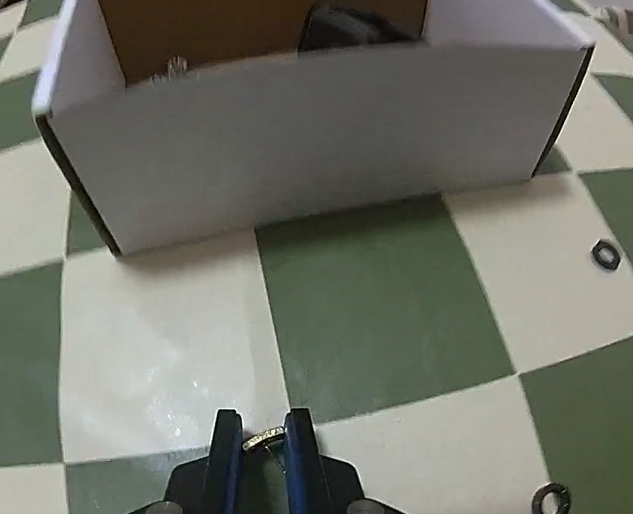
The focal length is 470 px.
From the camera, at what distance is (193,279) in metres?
0.16

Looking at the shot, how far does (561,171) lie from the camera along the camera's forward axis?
195 mm

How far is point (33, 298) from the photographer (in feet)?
0.50

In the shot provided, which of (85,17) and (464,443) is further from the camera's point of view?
(85,17)

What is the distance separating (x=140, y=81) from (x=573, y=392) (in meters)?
0.24

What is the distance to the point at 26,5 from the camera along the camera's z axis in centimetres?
30.5

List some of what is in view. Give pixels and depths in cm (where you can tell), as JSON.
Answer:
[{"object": "small gold ring", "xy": [265, 439]}, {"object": "open white cardboard box", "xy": [300, 159], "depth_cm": 14.8}, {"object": "green-and-cream table", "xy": [370, 302], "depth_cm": 15.6}]

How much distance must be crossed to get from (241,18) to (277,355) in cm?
17.0

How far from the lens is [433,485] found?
4.86 inches

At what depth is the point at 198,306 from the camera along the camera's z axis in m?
0.15

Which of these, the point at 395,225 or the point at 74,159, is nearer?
the point at 74,159

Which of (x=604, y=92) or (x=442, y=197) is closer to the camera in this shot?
(x=442, y=197)

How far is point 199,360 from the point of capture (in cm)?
14.3

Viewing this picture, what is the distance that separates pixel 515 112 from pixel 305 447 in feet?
0.43

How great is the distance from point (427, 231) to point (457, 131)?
40 millimetres

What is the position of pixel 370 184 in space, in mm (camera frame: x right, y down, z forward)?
(20, -27, 168)

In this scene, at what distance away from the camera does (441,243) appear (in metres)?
0.17

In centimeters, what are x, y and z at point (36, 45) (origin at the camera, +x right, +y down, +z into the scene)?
(-18.9, -15.5, 25.9)
